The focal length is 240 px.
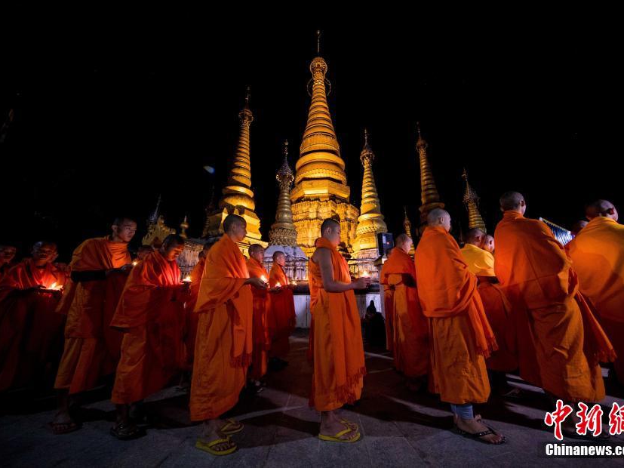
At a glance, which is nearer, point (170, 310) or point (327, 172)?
point (170, 310)

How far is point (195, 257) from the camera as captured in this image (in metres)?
13.1

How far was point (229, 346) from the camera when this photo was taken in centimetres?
241

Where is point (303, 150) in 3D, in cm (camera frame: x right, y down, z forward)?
(-56, -671, 1907)

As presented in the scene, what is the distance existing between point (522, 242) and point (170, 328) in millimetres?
4422

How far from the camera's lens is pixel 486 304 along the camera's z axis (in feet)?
11.1

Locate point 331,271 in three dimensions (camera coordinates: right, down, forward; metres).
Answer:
(0.21, 0.36, 2.33)

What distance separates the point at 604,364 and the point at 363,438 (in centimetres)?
520

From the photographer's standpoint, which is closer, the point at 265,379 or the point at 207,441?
the point at 207,441

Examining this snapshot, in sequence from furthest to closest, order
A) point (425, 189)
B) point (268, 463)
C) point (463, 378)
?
point (425, 189), point (463, 378), point (268, 463)

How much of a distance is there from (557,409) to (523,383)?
153 centimetres

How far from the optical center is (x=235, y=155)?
733 inches

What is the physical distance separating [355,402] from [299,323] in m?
5.92

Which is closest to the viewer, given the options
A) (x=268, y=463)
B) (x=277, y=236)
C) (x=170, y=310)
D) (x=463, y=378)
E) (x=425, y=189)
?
(x=268, y=463)

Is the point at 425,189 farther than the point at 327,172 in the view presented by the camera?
Yes

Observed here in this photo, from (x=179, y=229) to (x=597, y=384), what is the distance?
24.1 m

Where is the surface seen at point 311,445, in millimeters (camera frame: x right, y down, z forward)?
(4, 1806, 2035)

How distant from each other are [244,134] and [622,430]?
21.6 metres

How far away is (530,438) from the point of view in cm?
198

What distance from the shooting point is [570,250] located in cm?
301

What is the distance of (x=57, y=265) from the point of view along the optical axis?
5155mm

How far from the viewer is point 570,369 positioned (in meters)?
2.13

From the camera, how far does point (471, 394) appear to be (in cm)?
212
